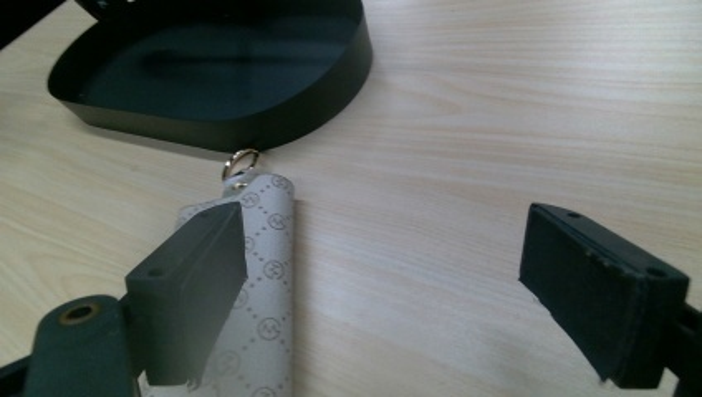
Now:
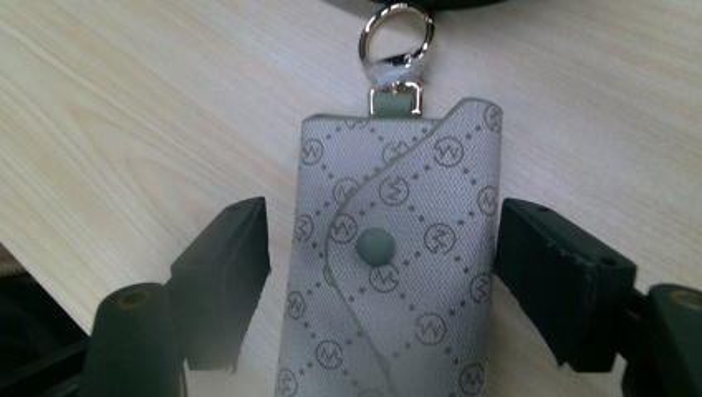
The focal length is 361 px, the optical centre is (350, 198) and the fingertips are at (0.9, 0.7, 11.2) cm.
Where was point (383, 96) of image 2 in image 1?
[229, 190]
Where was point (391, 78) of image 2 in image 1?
[233, 181]
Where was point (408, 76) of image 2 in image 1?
[242, 178]
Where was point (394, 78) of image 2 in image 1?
[235, 181]
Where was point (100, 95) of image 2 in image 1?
[53, 242]
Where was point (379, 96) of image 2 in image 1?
[226, 190]
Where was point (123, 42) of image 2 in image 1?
[78, 207]
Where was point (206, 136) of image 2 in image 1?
[123, 248]
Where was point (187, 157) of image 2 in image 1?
[108, 265]
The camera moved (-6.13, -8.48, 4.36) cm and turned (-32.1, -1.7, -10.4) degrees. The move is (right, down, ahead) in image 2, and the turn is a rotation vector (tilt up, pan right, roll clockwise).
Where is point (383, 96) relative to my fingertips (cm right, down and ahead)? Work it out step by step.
Same point in image 1: (229, 190)
Lens distortion: small
Without the rotation = (229, 190) rotated by (32.1, 1.7, 10.4) degrees = (242, -65)
Disparity in y = -65 - 96 = -161 px
Pixels from centre = -65 - 198 = -263 px
Depth = (focal length · move down - pixels from centre · move ahead) / disparity = (361 · (-8.48) - (-263) · 4.36) / (-161) = (-3061.28 - (-1146.68)) / (-161) = -1914.6 / (-161) = 11.9 cm
Right of the camera = (x - centre x) · depth / focal length = (383 - 350) · 11.9 / 361 = 1.1 cm
Down from the camera = (y - centre y) · depth / focal length = (96 - 198) · 11.9 / 361 = -3.4 cm
From the fingertips = (right, down, depth) - fingertips = (1.1, -3.4, 11.9) - (0.9, 0.7, 11.2) = (0.2, -4.1, 0.7) cm
Between the fingers? no
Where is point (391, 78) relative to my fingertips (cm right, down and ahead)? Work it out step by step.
Same point in image 1: (233, 181)
Lens distortion: small
Without the rotation = (233, 181) rotated by (32.1, 1.7, 10.4) degrees = (246, -78)
Disparity in y = -78 - 78 = -156 px
Pixels from centre = -78 - 198 = -276 px
Depth = (focal length · move down - pixels from centre · move ahead) / disparity = (361 · (-8.48) - (-276) · 4.36) / (-156) = (-3061.28 - (-1203.36)) / (-156) = -1857.92 / (-156) = 11.9 cm
Right of the camera = (x - centre x) · depth / focal length = (391 - 350) · 11.9 / 361 = 1.4 cm
Down from the camera = (y - centre y) · depth / focal length = (78 - 198) · 11.9 / 361 = -4.0 cm
From the fingertips = (right, down, depth) - fingertips = (1.4, -4.0, 11.9) - (0.9, 0.7, 11.2) = (0.5, -4.7, 0.7) cm
Between the fingers? no
